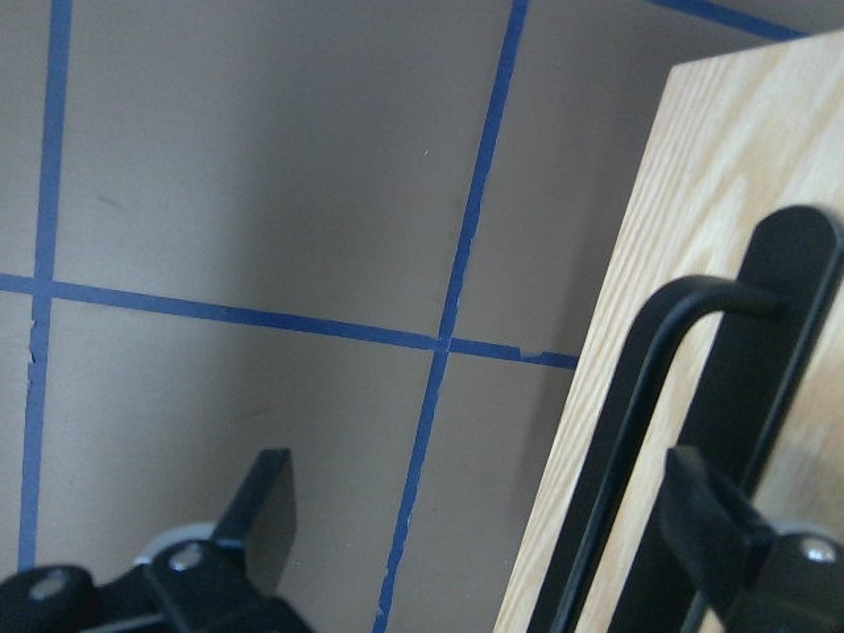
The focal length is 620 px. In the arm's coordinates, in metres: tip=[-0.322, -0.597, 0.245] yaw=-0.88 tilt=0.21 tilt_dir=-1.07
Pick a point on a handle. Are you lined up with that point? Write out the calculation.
Handle: pixel (633, 396)
Spot straight below the gripper: (380, 285)
Offset right in the image ~ 0.033 m
Offset up in the image ~ 0.022 m, ignoring height (the point only appears below the landing spot because of the viewpoint)
Image right, in the arm's axes = (cos(yaw), sin(yaw)) = (cos(-0.88), sin(-0.88)) = (0.637, -0.771)
Image up, in the arm's axes = (-sin(yaw), cos(yaw)) = (0.771, 0.637)
Move = offset right * image right + offset up * image up = 0.033 * (0.637, -0.771) + 0.022 * (0.771, 0.637) = (0.038, -0.011) m
Goal = tip + move = (-0.322, -0.597) + (0.038, -0.011) = (-0.284, -0.608) m
Distance to move = sqrt(0.038**2 + (-0.011)**2) = 0.040 m
Lined up (within 0.02 m)? 0.040 >= 0.02, so no
